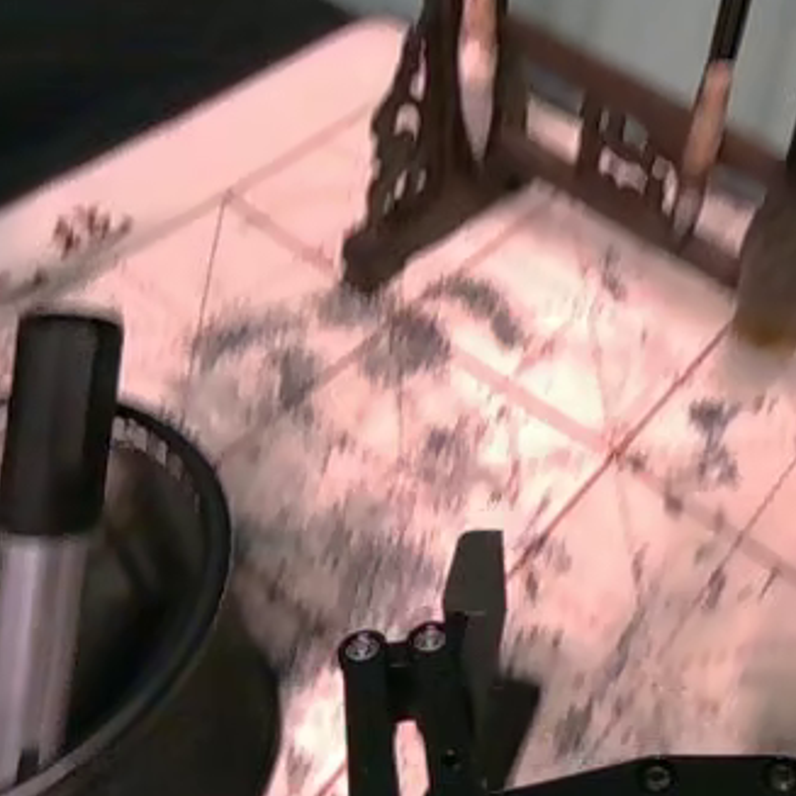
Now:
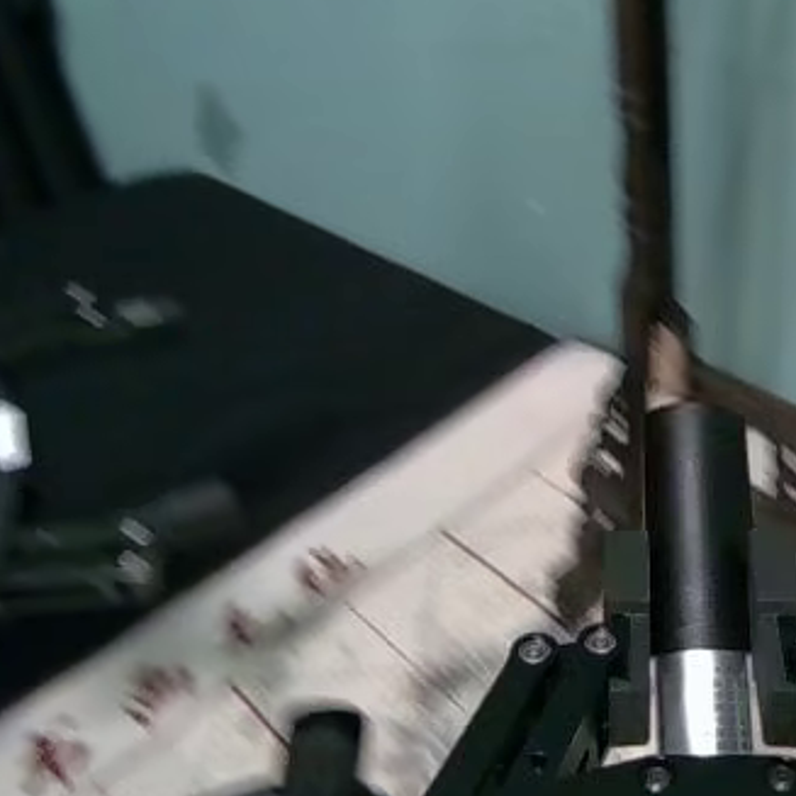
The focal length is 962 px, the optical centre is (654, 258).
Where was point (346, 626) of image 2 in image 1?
[113, 284]
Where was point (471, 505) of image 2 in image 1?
[255, 171]
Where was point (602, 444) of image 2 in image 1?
[403, 99]
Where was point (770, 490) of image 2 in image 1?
[577, 154]
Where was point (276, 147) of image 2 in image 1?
out of view
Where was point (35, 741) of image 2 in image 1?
out of view
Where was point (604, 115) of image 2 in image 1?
out of view
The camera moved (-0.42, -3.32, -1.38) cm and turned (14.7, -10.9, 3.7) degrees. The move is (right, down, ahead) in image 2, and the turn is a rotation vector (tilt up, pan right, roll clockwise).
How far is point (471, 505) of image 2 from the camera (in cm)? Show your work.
Same point in image 1: (255, 171)
Lens distortion: small
With the camera's turn undone = (255, 171) rotated by (-14.7, 10.9, -3.7) degrees = (457, 437)
Parallax in y = 437 - 505 = -68 px
Pixels from centre = 437 - 258 = 179 px
Depth = (focal length * move down - pixels from centre * move ahead) / parallax = (962 * (-3.32) - 179 * (-1.38)) / (-68) = (-3193.84 - (-247.02)) / (-68) = -2946.82 / (-68) = 43.3 cm
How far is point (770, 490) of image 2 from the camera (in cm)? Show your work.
Same point in image 1: (577, 154)
Lens distortion: small
With the camera's turn undone = (577, 154) rotated by (-14.7, 10.9, -3.7) degrees = (763, 402)
Parallax in y = 402 - 490 = -88 px
Pixels from centre = 402 - 258 = 144 px
Depth = (focal length * move down - pixels from centre * move ahead) / parallax = (962 * (-3.32) - 144 * (-1.38)) / (-88) = (-3193.84 - (-198.72)) / (-88) = -2995.12 / (-88) = 34.0 cm
